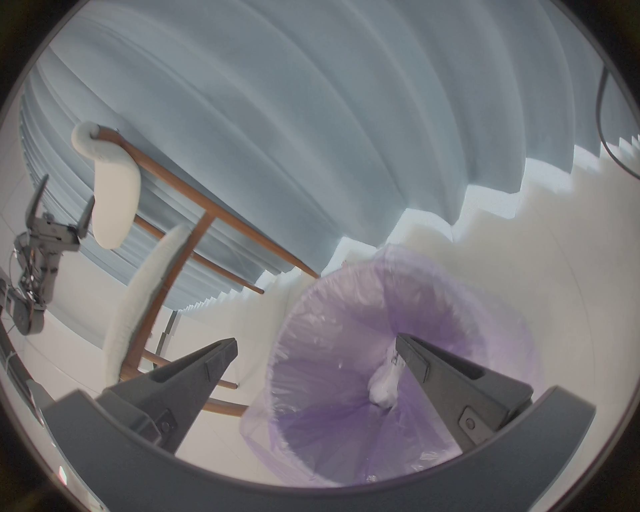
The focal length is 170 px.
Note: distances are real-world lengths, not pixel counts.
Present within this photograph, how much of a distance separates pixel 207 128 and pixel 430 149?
45.6cm

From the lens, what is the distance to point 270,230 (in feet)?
1.426

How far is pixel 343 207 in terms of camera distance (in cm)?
40.0

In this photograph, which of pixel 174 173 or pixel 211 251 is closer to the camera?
pixel 174 173

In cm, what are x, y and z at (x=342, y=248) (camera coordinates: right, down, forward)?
(7.7, -2.5, 57.1)

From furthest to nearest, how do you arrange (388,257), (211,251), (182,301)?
(182,301) > (211,251) > (388,257)

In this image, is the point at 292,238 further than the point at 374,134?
Yes

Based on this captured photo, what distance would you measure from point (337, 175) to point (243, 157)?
220mm

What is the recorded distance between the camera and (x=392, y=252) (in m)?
0.163

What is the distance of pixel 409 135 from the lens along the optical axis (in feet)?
0.868

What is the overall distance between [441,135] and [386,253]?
0.244 metres

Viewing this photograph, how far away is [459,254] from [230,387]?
85.9 centimetres

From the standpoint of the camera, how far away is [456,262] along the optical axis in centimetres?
30.6

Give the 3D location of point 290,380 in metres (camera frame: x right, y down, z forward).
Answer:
(-0.033, 0.146, 0.174)

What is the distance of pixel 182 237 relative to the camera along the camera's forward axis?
11.80 inches

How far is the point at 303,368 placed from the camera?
19.3 cm

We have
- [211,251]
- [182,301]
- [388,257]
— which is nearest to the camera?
[388,257]

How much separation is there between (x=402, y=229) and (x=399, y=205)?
0.067 meters

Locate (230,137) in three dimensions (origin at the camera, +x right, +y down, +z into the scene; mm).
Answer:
(-199, -264, 317)

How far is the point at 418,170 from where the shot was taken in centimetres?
33.1

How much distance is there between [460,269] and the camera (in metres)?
0.293

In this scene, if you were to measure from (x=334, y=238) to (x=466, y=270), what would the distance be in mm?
370

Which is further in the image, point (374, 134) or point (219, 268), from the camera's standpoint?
point (219, 268)
